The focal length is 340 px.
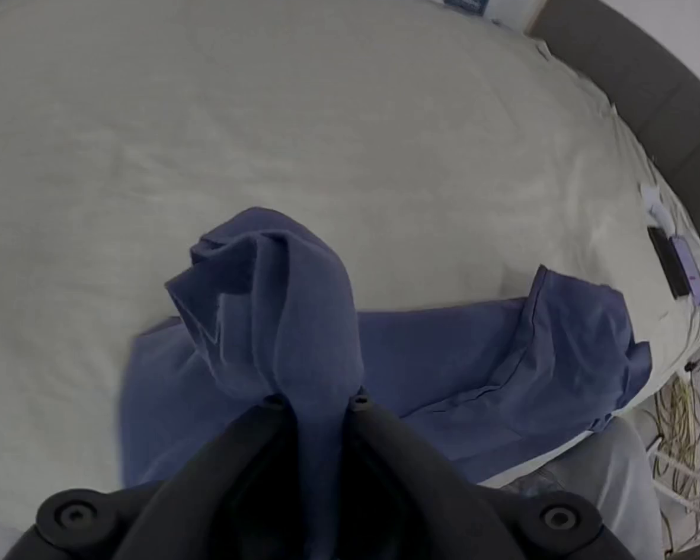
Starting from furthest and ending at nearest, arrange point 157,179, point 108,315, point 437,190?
point 437,190 → point 157,179 → point 108,315

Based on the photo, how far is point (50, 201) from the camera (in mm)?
209

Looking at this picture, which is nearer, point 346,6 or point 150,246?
point 150,246

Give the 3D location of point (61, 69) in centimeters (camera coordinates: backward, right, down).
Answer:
(-27.5, -39.2, -27.5)

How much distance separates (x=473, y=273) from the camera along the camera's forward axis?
12.27 inches

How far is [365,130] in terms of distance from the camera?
1.179 ft

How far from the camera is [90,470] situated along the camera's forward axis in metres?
0.149

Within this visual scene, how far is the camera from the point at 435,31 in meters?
0.625

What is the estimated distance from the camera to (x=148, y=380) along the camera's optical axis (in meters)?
0.186

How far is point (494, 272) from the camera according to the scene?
0.321m

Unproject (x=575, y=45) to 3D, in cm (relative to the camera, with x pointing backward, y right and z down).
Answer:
(-75.3, 76.8, -72.1)

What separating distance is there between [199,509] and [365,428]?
0.045 metres

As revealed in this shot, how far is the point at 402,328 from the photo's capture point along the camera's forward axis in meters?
0.254

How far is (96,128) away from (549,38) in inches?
52.68

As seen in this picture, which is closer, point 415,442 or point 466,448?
point 415,442

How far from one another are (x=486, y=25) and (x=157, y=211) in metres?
1.134

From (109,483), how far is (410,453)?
0.201 meters

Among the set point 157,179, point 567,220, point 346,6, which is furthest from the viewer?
point 346,6

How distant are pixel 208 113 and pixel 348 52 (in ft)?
0.909

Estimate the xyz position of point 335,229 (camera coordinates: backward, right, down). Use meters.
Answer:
(-0.287, -0.012, -0.043)

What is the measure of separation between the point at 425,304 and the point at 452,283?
0.038 m

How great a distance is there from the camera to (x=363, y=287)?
0.889 feet

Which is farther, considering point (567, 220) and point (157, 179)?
point (567, 220)
